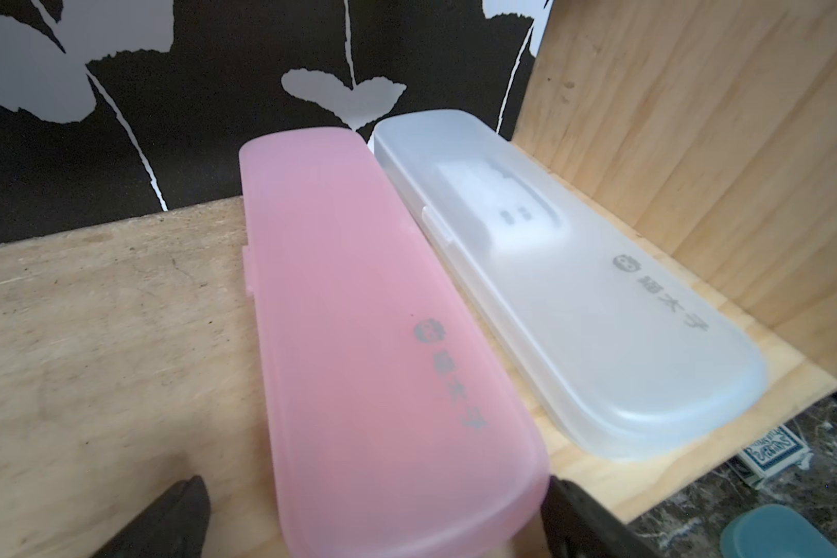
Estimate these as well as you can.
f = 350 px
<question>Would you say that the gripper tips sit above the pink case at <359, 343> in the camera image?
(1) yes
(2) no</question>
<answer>2</answer>
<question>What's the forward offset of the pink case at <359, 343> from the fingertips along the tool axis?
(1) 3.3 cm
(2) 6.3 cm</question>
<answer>1</answer>
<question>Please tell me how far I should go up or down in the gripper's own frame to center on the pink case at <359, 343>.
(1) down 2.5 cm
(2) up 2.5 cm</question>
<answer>2</answer>
